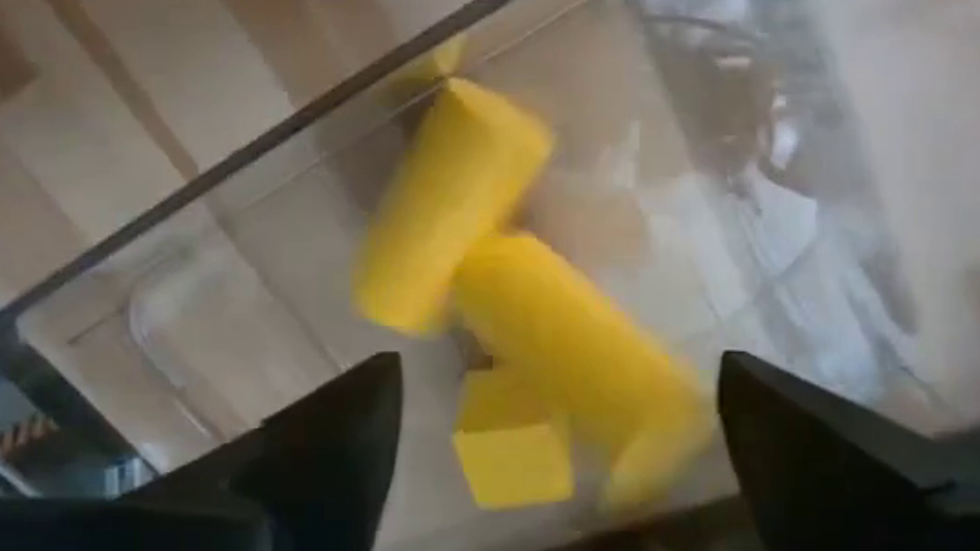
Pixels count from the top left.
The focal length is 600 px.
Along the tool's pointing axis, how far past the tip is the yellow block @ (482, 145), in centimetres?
5

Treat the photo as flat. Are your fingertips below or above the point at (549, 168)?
below

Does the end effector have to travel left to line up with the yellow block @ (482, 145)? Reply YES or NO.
YES

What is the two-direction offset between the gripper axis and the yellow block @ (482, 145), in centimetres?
left 1, then up 4

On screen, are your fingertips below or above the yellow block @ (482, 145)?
below

